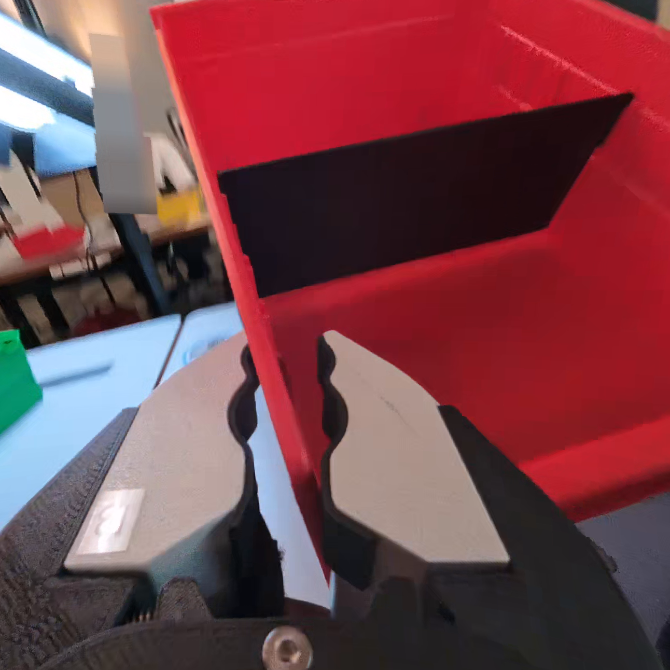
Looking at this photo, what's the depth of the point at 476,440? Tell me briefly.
Close to 0.093m.
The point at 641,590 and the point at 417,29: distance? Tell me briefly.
Somewhere around 0.366m.
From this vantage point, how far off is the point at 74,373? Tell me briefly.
0.637m, roughly.
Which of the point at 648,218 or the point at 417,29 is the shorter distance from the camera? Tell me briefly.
That's the point at 648,218.
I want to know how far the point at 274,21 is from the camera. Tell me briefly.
The point at 274,21 sits about 0.257m away.
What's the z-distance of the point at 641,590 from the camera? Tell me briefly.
Around 0.255m.
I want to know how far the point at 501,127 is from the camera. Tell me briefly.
It's 0.206m away.
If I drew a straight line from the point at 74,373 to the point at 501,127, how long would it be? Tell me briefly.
I'd say 0.681m.
